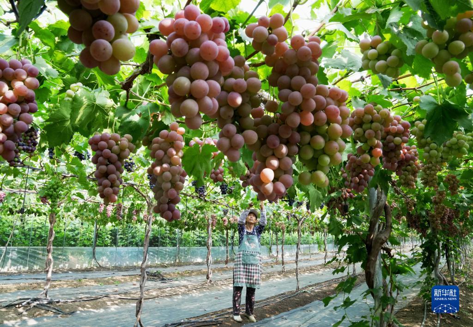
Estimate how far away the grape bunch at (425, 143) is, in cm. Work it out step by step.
Endpoints: (417, 120), (437, 163)
Actual size ≈ 40.5 cm
Size in the image = √((437 - 417)² + (163 - 120)²) = 47 px
Focal length ≈ 310 px
Distance = focal length × actual size / size in the image = 310 × 40.5 / 47 = 267.1 cm
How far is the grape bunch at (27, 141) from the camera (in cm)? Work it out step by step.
Endpoints: (32, 125), (31, 153)
Actual size ≈ 23.7 cm
Size in the image = √((32 - 31)² + (153 - 125)²) = 28 px
Distance = focal length × actual size / size in the image = 310 × 23.7 / 28 = 262.4 cm
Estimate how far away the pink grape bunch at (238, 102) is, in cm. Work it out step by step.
Endpoints: (241, 56), (233, 162)
Actual size ≈ 32.9 cm
Size in the image = √((241 - 233)² + (162 - 56)²) = 106 px
Distance = focal length × actual size / size in the image = 310 × 32.9 / 106 = 96.2 cm
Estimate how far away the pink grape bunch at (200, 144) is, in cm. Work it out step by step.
Endpoints: (193, 138), (219, 152)
Actual size ≈ 20.5 cm
Size in the image = √((219 - 193)² + (152 - 138)²) = 30 px
Distance = focal length × actual size / size in the image = 310 × 20.5 / 30 = 211.8 cm
